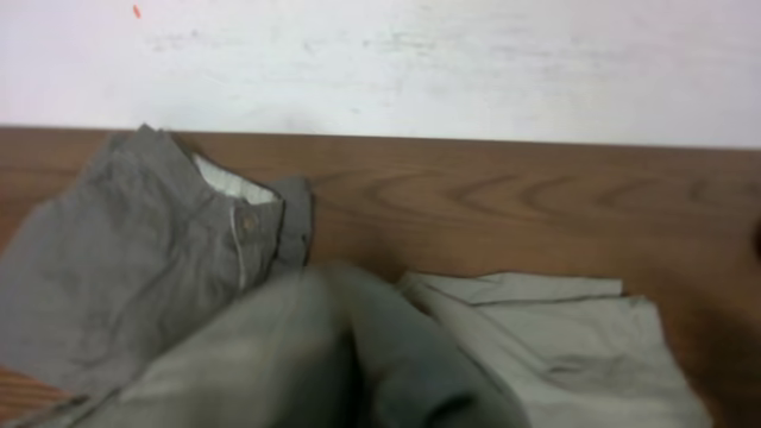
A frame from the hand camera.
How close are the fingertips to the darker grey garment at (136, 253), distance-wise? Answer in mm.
About 369 mm.
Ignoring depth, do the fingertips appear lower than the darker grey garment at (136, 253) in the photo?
Yes.
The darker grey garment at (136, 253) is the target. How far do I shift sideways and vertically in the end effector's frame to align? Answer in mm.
Left by 242 mm / down by 127 mm.
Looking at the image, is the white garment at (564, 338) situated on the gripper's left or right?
Right.
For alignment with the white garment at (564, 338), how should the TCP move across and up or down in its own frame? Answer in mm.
Right by 187 mm / down by 219 mm.
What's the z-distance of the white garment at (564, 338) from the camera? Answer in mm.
About 399 mm.
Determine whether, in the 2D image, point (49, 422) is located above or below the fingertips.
Below.
